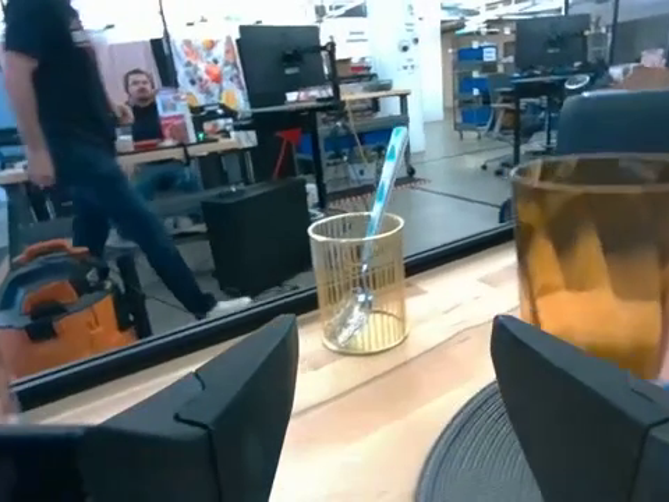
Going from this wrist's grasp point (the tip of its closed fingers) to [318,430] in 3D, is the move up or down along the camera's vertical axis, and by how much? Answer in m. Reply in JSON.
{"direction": "down", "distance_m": 0.106}

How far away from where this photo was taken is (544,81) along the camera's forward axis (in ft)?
13.208

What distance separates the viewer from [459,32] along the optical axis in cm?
527.5

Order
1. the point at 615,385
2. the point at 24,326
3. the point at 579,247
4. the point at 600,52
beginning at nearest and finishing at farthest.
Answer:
the point at 615,385 < the point at 579,247 < the point at 24,326 < the point at 600,52

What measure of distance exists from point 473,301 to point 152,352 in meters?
0.314

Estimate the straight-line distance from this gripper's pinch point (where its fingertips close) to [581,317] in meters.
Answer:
0.169

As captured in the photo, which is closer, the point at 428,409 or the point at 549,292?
the point at 549,292

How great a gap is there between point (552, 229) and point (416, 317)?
0.242 m

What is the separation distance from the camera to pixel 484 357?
368 millimetres

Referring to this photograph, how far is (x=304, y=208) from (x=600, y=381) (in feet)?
10.242

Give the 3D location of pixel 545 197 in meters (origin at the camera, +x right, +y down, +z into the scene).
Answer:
(0.104, -0.026, 0.217)

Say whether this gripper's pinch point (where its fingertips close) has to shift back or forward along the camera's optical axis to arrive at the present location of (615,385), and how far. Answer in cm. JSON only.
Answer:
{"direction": "back", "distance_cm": 4.1}

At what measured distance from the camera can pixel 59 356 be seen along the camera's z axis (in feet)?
5.841

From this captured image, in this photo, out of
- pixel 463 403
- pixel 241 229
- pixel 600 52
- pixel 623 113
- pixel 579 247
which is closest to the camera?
pixel 579 247

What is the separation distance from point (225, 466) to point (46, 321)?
77.73 inches

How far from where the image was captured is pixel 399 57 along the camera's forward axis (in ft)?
17.074

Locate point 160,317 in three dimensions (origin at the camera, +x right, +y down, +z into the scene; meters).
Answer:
(-0.943, 0.362, 2.499)

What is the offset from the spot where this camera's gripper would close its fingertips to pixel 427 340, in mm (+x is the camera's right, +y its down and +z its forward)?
(69, 61, 294)

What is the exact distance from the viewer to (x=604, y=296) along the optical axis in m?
0.220

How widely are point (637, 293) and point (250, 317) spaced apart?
1.110 feet

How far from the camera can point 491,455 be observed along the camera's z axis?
266mm

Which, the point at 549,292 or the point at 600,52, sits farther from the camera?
the point at 600,52

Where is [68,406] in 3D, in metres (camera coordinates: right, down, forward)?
(-0.217, 0.127, 0.375)

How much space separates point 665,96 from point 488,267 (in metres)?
0.256

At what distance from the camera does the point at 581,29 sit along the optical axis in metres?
4.132

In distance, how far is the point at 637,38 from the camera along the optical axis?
4089 mm

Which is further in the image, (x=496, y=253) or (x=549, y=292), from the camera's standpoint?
(x=496, y=253)
